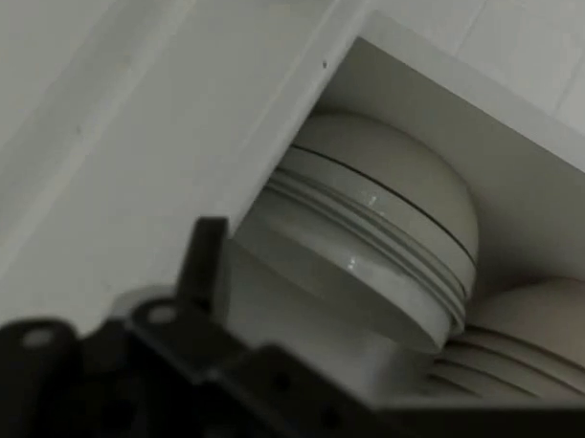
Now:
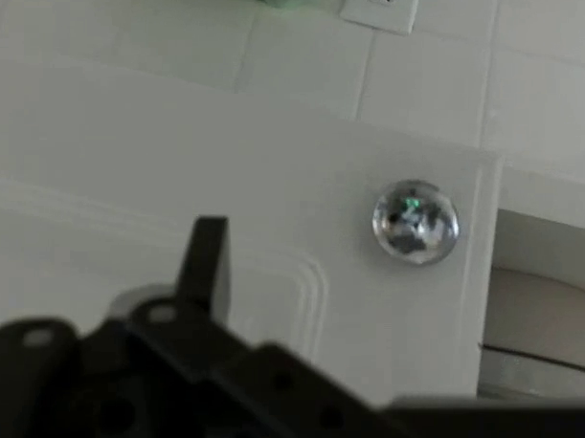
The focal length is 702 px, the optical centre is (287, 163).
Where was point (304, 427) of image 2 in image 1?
on the gripper
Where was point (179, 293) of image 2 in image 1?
on the gripper
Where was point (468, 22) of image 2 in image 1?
out of view
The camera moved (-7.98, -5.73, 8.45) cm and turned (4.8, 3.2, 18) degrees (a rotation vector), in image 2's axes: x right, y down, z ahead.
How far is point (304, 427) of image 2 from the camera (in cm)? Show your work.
Match in image 1: it moves with the camera, so can't triangulate
Depth: about 8.3 cm
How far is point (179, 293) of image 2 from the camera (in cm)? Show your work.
Match in image 1: it moves with the camera, so can't triangulate
Depth: about 12.4 cm
